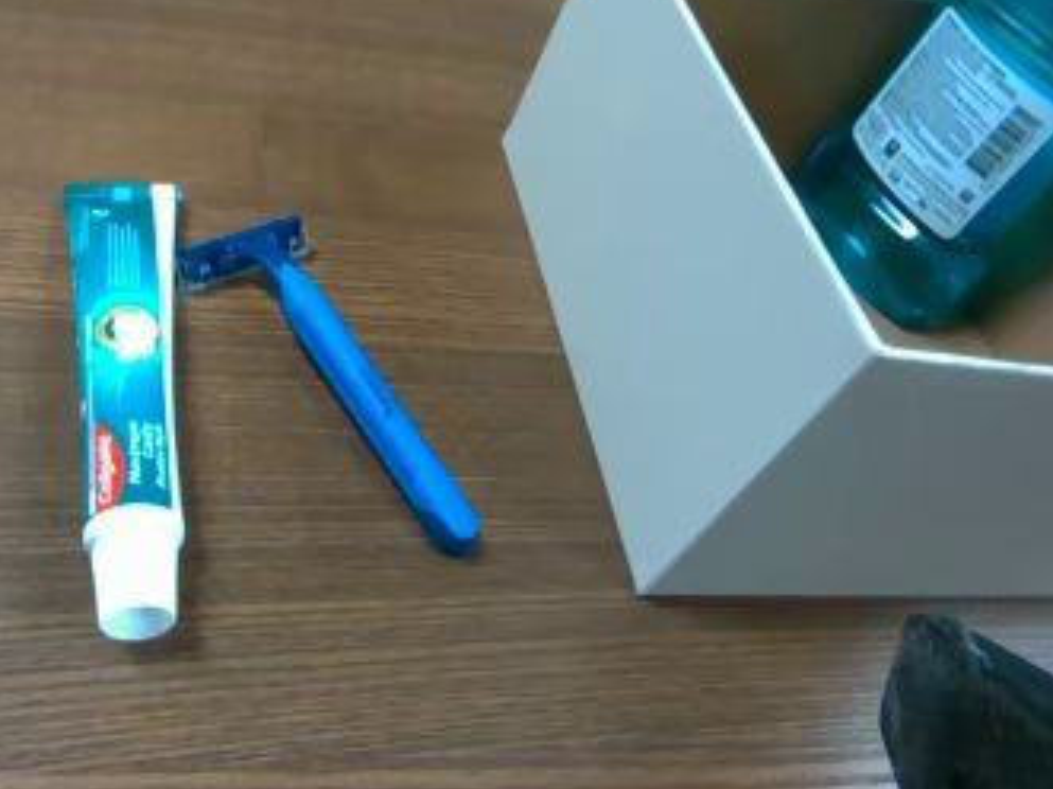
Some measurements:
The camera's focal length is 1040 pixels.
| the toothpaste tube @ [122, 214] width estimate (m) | 0.020 |
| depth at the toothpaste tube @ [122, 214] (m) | 0.289 |
